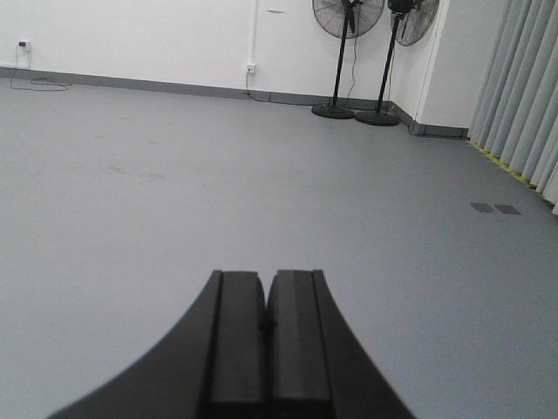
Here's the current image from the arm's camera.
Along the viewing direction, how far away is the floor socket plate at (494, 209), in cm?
234.0 centimeters
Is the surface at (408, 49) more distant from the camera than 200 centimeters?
yes
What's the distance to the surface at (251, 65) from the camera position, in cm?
398.8 centimeters
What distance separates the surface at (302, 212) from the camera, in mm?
2112 millimeters
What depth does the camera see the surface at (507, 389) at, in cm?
122.9 centimeters
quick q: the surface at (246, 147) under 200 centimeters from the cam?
no
